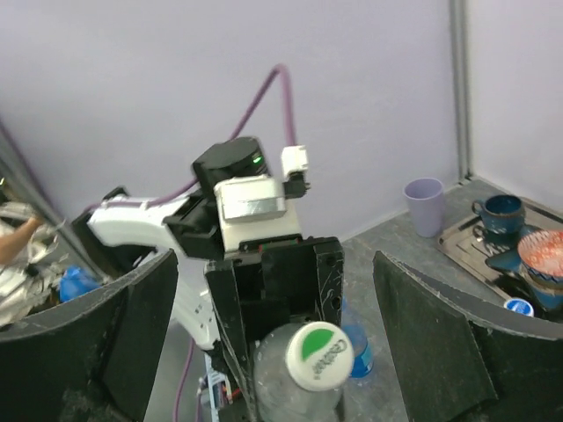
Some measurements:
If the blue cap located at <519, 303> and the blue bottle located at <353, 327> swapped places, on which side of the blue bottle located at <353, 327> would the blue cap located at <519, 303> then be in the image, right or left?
Left.
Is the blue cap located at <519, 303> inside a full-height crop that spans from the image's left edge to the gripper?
No.
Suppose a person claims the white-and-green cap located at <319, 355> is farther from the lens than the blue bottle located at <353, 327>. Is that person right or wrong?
Wrong.
